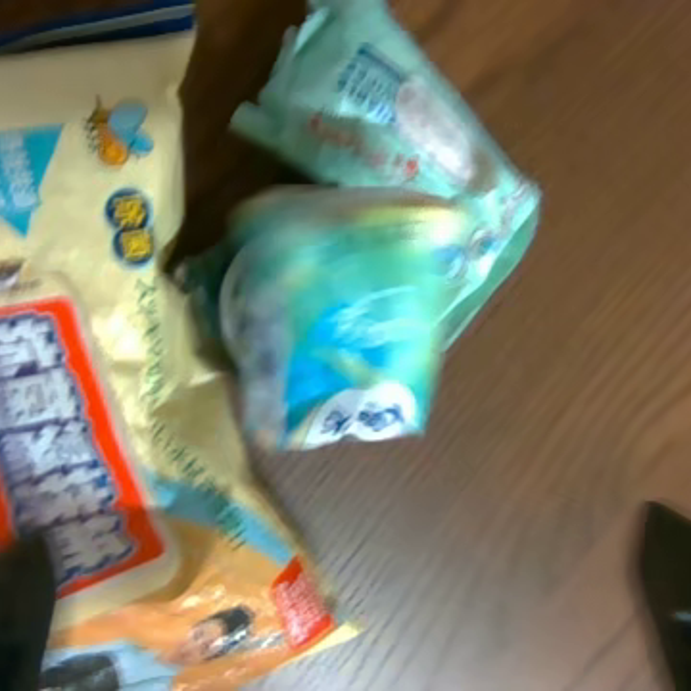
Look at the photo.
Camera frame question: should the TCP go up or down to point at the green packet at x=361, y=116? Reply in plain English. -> To line up on the green packet at x=361, y=116, the camera view shows the gripper should go up.
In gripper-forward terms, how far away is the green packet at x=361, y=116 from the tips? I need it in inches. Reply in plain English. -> The forward distance from the fingertips along the approach axis to the green packet at x=361, y=116 is 5.1 in.
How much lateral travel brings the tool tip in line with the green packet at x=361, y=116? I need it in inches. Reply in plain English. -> The horizontal offset in the image from the tool tip to the green packet at x=361, y=116 is 0.3 in to the right.
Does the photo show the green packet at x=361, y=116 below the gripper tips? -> No.
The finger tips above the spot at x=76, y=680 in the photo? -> Yes.
